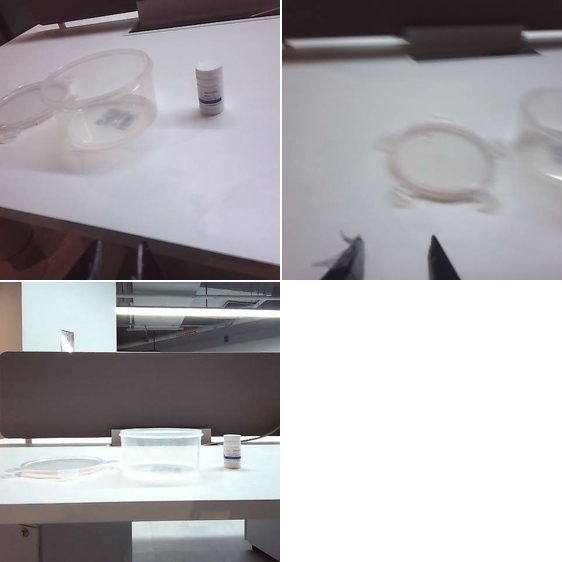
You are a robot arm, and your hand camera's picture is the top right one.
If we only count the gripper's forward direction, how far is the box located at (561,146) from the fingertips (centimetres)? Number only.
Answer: 30.9
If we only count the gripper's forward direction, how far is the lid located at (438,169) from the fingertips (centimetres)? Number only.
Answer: 24.2
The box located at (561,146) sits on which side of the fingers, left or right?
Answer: right
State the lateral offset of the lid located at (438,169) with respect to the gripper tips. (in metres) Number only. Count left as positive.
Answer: -0.029
